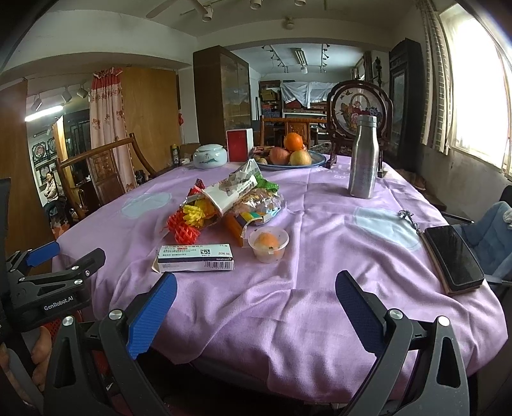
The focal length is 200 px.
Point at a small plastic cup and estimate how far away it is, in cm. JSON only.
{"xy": [269, 245], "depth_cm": 26.4}
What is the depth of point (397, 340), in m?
0.049
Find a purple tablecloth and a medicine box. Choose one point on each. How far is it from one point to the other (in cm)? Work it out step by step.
Purple tablecloth: pixel (320, 288), depth: about 22.0 cm
Medicine box: pixel (196, 258), depth: about 24.6 cm
Offset in the image plane: about 16.0 cm
Depth offset = 24.6 - 22.0 = 2.6 cm
Total distance = sqrt(offset in the image plane^2 + depth offset^2) = sqrt(16.0^2 + 2.6^2) = 16.2 cm
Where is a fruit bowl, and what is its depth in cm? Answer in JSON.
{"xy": [290, 160], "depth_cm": 67.9}
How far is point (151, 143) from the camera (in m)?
2.035
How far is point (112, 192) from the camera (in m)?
0.875
